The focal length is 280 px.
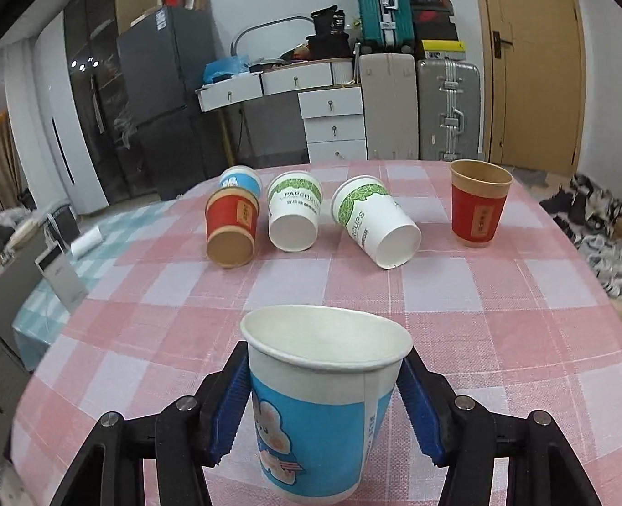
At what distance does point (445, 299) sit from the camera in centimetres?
22.7

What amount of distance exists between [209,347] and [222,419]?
169mm

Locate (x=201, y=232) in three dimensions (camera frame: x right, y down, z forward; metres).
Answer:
(-0.170, -0.034, 0.411)

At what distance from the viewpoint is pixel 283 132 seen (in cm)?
201.4

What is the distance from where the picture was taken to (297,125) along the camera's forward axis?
1.966 meters

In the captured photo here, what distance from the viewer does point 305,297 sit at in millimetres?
257

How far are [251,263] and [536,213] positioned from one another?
0.420m

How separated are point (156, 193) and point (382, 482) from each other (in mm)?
2477

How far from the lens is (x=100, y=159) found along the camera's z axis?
193.4cm

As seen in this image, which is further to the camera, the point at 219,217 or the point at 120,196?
the point at 120,196

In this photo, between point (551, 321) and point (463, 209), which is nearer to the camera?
point (551, 321)

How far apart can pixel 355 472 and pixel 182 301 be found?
0.253 meters

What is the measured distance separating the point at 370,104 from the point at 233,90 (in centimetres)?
78.9

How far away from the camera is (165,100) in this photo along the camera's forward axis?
1.485 m

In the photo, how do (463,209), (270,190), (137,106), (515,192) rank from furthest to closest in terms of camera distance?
1. (137,106)
2. (515,192)
3. (270,190)
4. (463,209)

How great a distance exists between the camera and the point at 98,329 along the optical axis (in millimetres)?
263

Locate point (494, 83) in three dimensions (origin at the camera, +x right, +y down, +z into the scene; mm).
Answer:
(1305, -1288, 1442)

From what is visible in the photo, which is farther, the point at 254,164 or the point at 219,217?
the point at 254,164

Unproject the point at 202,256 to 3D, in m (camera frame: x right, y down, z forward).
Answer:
(-0.143, 0.002, 0.349)

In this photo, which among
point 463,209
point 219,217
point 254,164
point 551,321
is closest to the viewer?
point 551,321

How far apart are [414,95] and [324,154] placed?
64.1 cm

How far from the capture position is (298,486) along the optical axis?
8.7 centimetres

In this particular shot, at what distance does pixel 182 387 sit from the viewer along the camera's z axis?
193 millimetres
